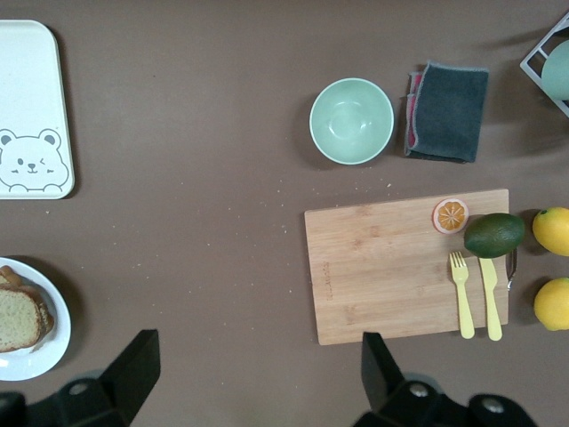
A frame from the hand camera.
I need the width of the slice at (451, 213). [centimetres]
Approximately 5.6 cm.

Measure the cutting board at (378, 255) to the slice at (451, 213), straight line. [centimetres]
Approximately 13.4 cm.

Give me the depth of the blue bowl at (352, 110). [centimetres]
Approximately 52.3 cm.

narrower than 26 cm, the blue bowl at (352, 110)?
Yes.

